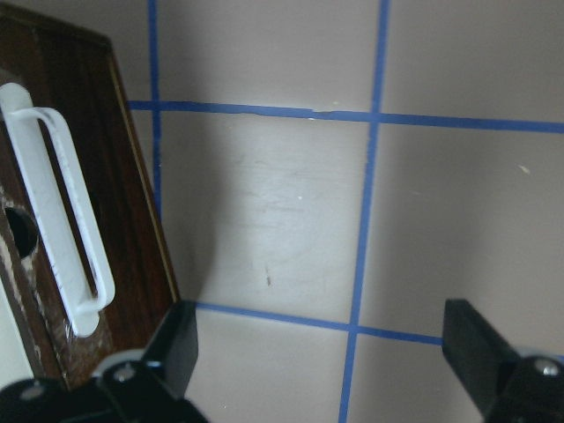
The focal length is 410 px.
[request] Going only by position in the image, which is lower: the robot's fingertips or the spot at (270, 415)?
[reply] The spot at (270, 415).
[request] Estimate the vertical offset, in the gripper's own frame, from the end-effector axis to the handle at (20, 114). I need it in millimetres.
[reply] 78 millimetres up.
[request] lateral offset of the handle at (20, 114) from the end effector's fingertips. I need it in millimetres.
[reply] 211 millimetres left.
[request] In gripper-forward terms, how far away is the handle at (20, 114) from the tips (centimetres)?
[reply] 15.6 centimetres.
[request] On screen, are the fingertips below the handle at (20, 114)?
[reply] Yes.
